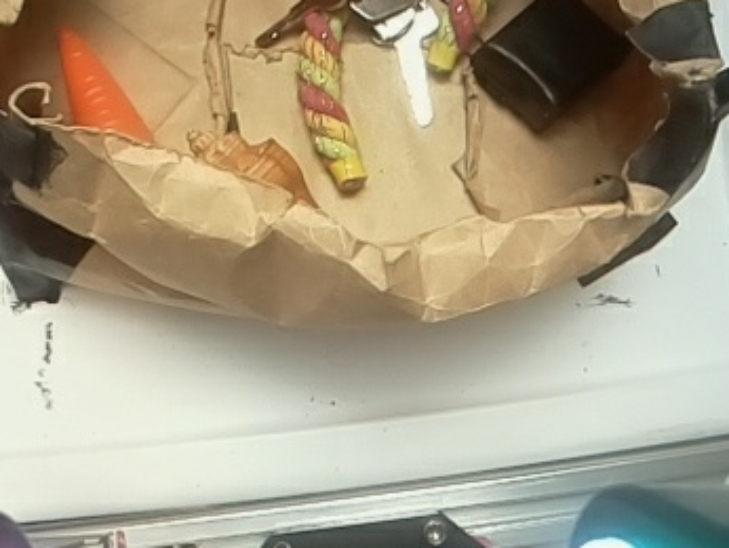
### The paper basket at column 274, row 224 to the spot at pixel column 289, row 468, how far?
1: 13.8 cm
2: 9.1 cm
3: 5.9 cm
1

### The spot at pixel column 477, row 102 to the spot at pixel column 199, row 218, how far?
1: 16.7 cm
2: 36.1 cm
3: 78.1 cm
1

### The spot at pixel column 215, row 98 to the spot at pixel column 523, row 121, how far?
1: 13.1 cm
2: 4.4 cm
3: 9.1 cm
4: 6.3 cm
1

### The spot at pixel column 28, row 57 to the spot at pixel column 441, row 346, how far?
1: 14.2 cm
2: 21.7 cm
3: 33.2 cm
2

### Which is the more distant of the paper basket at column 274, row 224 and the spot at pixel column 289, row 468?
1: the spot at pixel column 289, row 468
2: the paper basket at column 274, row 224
1

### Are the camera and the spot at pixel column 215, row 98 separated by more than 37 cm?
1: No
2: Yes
1

